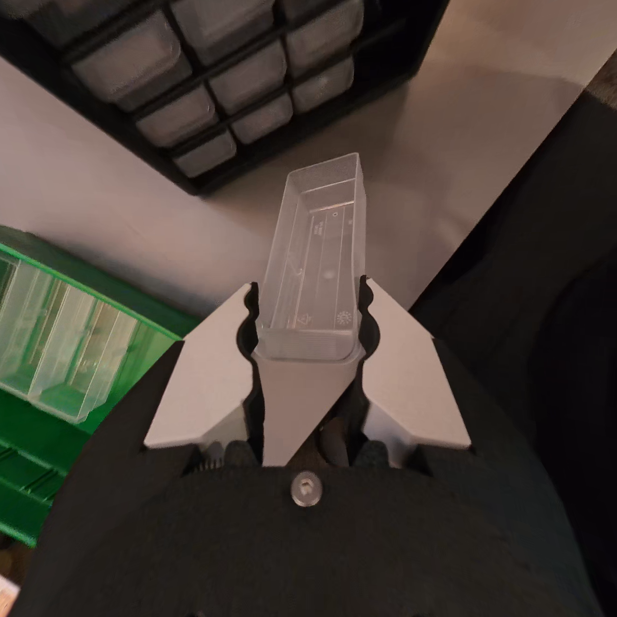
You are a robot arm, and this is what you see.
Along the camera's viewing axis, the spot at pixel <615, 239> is 27.9 cm out.
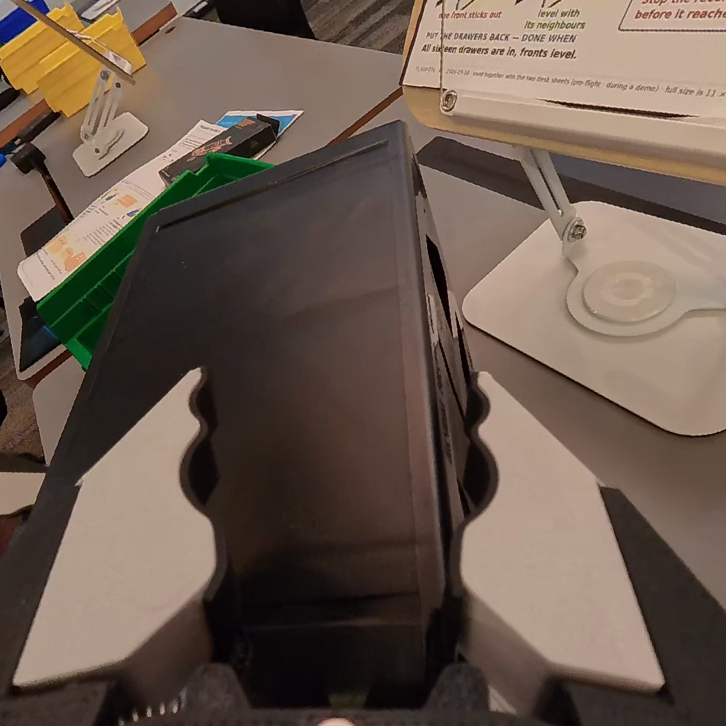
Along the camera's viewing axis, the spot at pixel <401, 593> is 11.3 cm out.
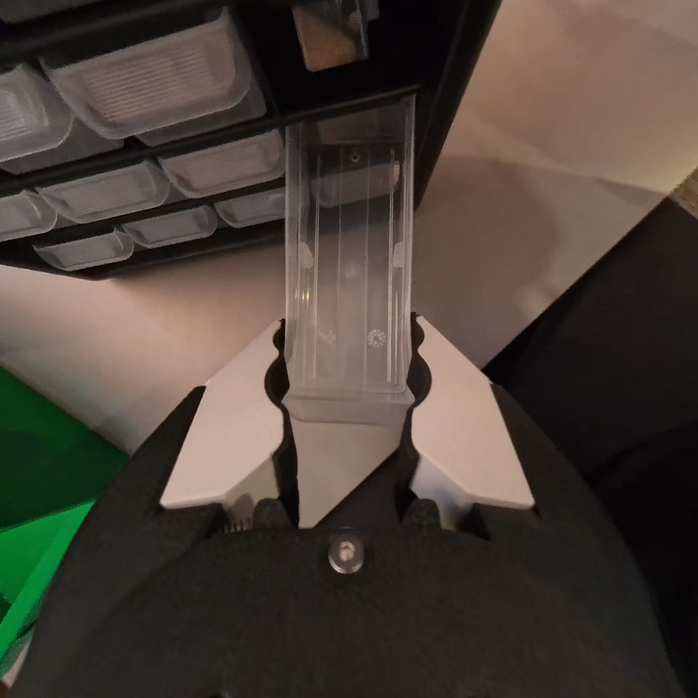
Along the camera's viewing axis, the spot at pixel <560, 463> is 6.8 cm out.
